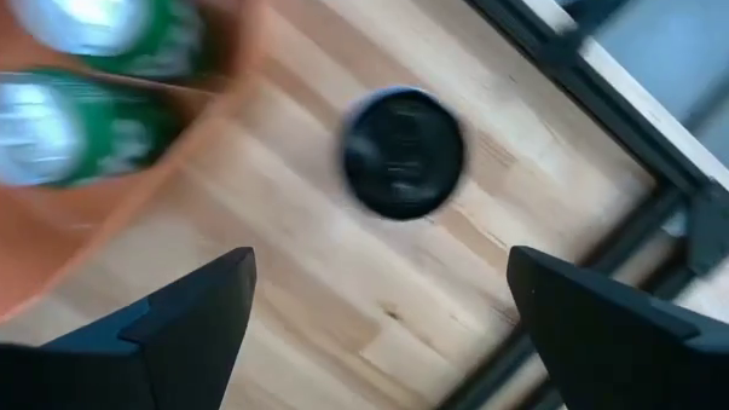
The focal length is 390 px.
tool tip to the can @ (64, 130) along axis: 3.5 inches
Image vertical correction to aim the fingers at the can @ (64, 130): up
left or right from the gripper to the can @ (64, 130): left
